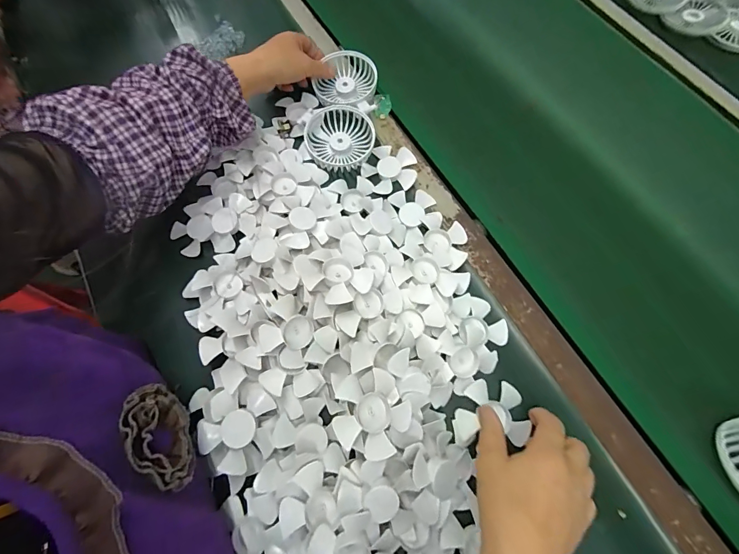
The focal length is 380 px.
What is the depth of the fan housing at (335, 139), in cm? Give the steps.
Opposite edges: (303, 139), (375, 139)
Physical span ≈ 9.4 cm
Apparent span = 375 - 303 = 72 px
Depth = focal length · physical span / apparent span = 380 · 9.4 / 72 = 49.6 cm
